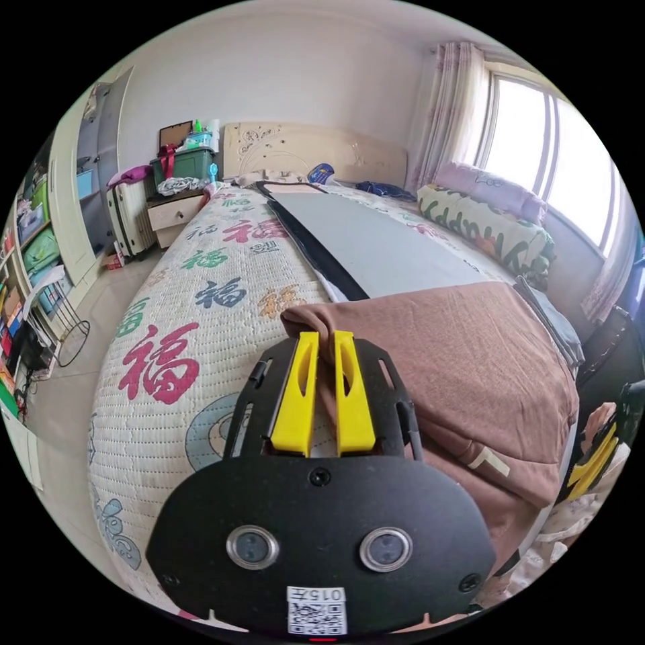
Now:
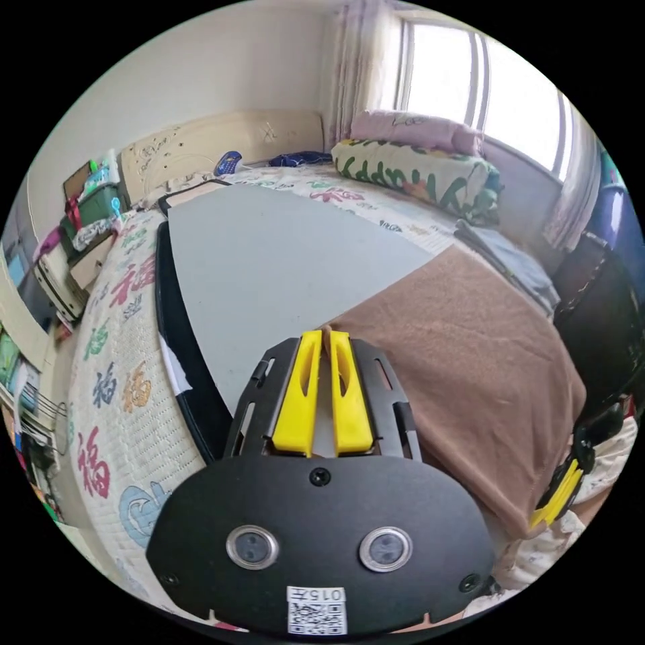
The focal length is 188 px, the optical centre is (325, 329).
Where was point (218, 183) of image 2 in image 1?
[314, 188]
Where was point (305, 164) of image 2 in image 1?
[388, 196]
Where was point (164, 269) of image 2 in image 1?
[296, 231]
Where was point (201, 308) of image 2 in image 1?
[355, 268]
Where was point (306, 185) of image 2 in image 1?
[398, 214]
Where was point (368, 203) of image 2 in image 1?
[452, 245]
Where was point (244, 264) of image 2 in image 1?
[380, 253]
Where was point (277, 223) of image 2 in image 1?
[392, 236]
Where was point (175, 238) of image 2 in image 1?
[296, 215]
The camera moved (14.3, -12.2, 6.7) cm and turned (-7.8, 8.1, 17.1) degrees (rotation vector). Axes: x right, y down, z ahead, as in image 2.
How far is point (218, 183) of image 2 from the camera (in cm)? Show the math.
In image 1: (314, 188)
Lens distortion: too large to triangulate
Depth by eye ≈ 85.2 cm
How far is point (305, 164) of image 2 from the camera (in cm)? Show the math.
In image 1: (388, 196)
Lens distortion: too large to triangulate
Depth by eye ≈ 119.5 cm
